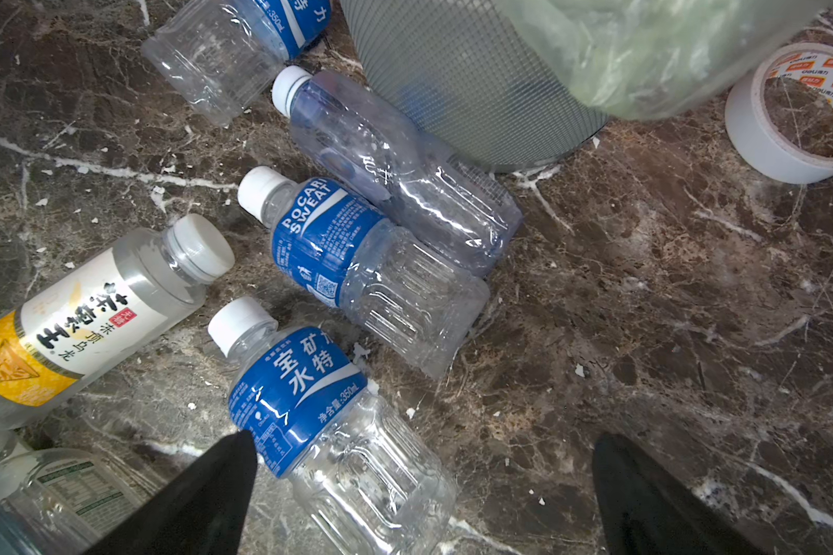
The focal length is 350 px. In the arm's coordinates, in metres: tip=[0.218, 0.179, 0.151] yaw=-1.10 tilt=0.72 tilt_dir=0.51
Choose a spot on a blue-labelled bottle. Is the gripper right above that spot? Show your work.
Blue-labelled bottle: pixel (304, 406)
Where the gripper would land: (424, 393)
Gap right in the image ≈ -0.058 m
Gap up in the image ≈ 0.000 m
Image right, in the arm's axes = (cos(yaw), sin(yaw)) = (cos(-1.10), sin(-1.10)) = (0.454, -0.891)
Image up, in the arm's axes = (-sin(yaw), cos(yaw)) = (0.891, 0.454)
Move = gap right × image right + gap up × image up = -0.058 × (0.454, -0.891) + 0.000 × (0.891, 0.454) = (-0.026, 0.052) m
New position = tip + move = (0.218, 0.179) + (-0.026, 0.052) = (0.192, 0.231) m
Distance to move = √((-0.026)² + 0.052²) = 0.058 m
Lined up (within 0.02 m)? 0.058 ≥ 0.02, so no
